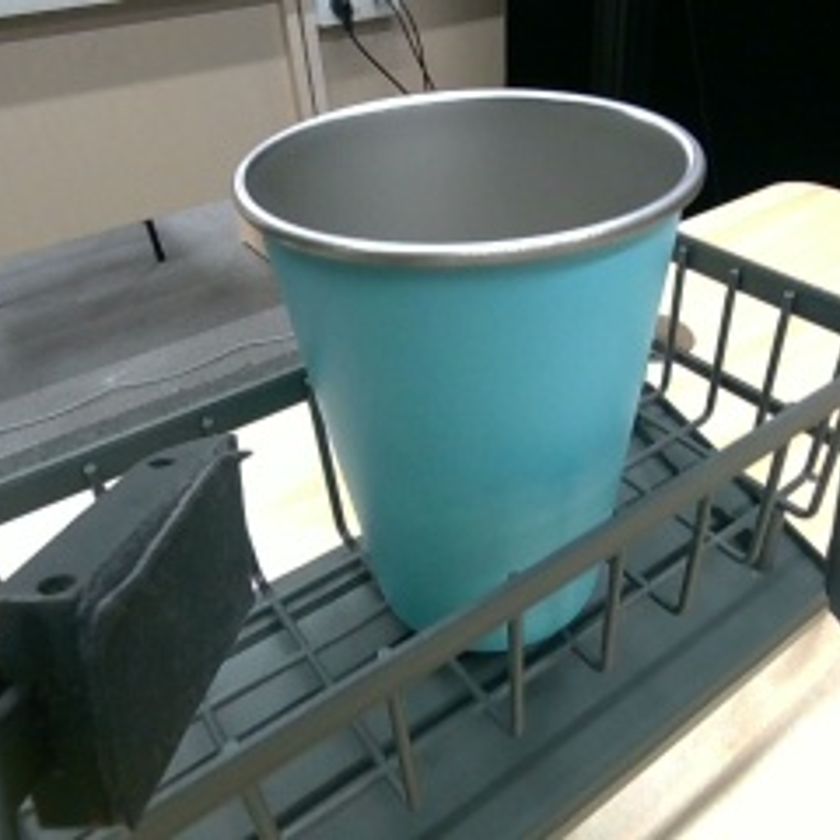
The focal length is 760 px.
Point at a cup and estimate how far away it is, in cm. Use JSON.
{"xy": [491, 369], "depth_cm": 12.4}
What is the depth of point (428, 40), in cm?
165.3
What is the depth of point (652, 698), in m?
0.213
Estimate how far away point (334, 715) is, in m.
0.118
